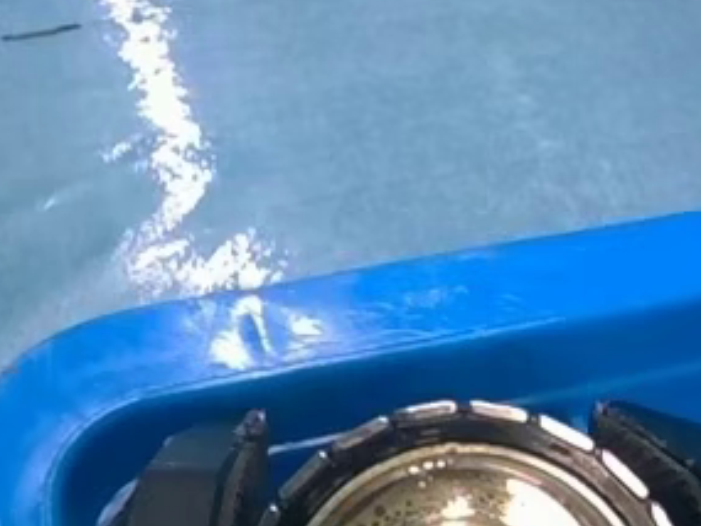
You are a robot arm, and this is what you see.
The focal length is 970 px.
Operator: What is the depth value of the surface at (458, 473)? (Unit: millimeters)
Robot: 82 millimeters
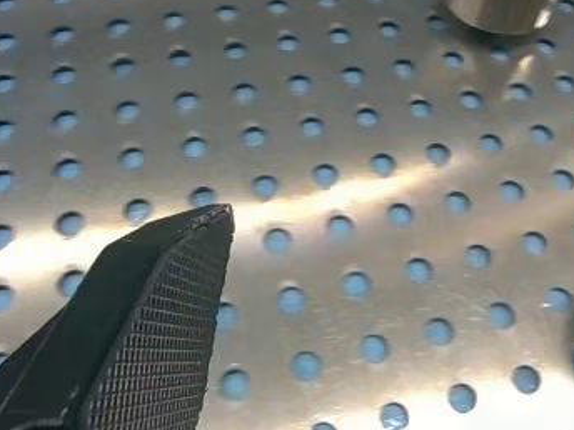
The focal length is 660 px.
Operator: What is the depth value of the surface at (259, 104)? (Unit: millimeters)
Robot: 210 millimeters
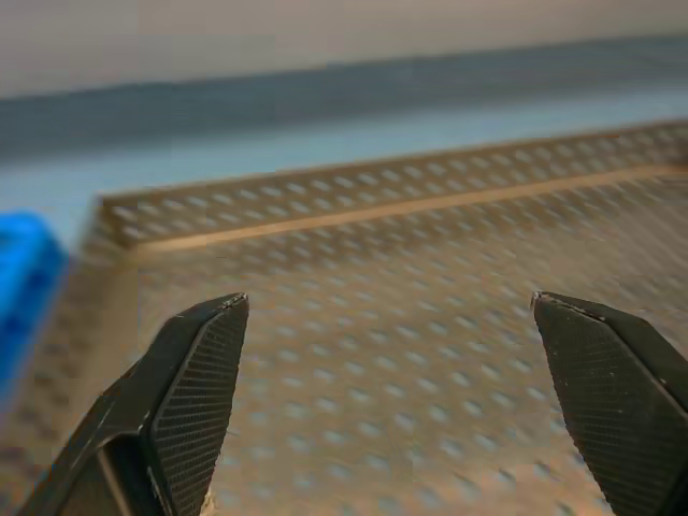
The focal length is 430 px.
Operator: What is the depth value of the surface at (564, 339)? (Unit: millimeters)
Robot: 90 millimeters
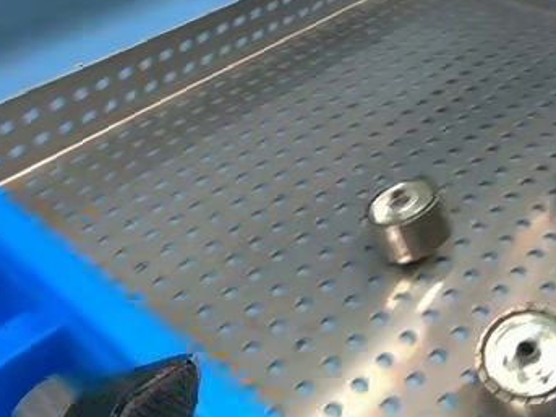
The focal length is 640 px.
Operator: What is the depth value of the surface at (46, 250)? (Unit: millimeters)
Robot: 244 millimeters
